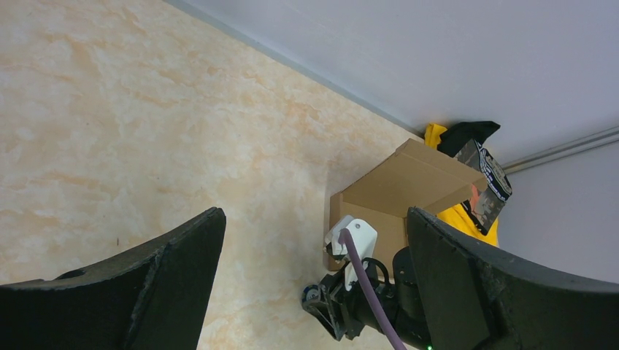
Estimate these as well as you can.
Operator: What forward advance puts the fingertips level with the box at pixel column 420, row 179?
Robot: 25.7 cm.
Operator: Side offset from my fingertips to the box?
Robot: Right by 17.7 cm.
